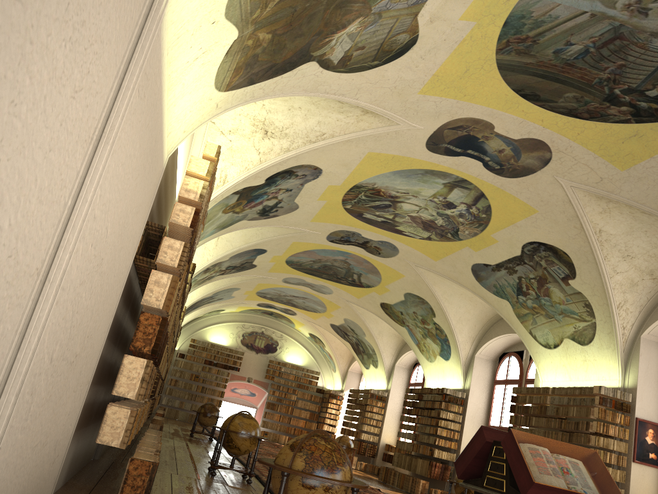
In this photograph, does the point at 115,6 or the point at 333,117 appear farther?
the point at 333,117

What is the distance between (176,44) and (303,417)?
3294cm

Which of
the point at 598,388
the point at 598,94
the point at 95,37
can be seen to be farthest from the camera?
the point at 598,388

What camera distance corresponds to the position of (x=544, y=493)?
6.34 meters

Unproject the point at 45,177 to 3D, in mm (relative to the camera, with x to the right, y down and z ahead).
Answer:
(-1500, -429, 3013)

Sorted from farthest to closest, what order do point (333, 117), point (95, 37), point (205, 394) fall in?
point (205, 394) → point (333, 117) → point (95, 37)

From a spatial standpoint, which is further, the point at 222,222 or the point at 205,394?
the point at 205,394

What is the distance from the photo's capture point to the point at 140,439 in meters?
16.4

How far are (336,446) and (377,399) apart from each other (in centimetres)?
2219

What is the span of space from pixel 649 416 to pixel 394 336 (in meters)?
15.2

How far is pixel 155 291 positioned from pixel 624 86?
25.1 ft

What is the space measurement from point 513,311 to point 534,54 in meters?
9.91

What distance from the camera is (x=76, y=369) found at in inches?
205

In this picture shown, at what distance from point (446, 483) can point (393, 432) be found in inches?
299

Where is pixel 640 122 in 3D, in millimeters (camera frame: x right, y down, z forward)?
(5168, -2248, 9437)

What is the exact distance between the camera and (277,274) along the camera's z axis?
2495 centimetres

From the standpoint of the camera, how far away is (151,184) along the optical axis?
21.3 ft

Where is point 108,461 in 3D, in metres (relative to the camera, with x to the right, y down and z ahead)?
(-4.06, 3.75, 10.52)

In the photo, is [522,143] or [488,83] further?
[522,143]

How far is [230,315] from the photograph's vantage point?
36.7 meters

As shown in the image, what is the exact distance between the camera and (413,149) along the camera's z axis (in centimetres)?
1204

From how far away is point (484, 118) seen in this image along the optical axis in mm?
10534

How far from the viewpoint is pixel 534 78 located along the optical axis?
30.1 feet
